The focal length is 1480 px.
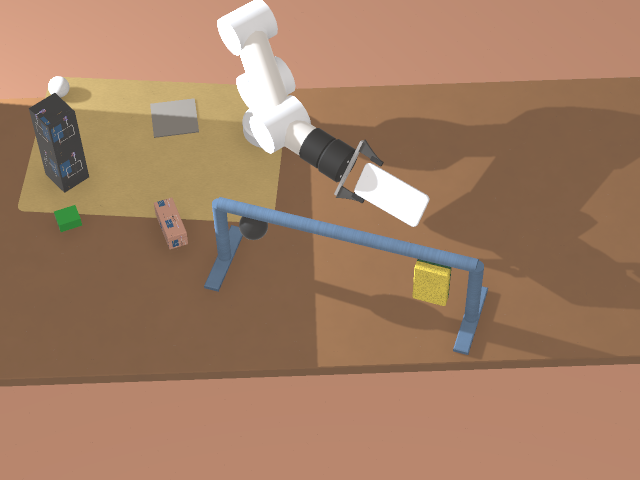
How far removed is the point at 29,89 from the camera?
13.751 ft

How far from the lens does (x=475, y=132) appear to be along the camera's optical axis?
3.19 meters

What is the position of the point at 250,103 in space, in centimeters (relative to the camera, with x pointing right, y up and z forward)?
(-14.5, 28.4, 308.8)

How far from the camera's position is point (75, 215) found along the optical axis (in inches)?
119.76

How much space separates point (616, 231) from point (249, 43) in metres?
0.84

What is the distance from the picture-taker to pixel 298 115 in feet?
9.60

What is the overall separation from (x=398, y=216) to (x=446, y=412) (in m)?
0.81

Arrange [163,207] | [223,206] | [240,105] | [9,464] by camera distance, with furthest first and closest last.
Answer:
[9,464] > [240,105] > [163,207] > [223,206]

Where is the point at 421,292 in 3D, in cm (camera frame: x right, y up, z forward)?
(19.4, -10.0, 283.3)

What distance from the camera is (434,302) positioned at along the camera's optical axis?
2.85 metres

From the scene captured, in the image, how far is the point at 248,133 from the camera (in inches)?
124.35

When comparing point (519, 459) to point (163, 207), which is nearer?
point (163, 207)

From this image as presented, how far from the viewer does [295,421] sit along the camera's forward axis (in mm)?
3524

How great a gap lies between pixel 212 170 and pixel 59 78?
0.41m

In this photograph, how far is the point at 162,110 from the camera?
324.1 centimetres

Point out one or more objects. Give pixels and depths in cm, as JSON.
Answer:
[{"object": "box", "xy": [171, 223], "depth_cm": 300.3}, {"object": "sponge", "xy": [431, 282], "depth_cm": 279.7}]

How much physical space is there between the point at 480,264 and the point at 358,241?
0.761 ft

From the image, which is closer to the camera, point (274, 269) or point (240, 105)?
point (274, 269)
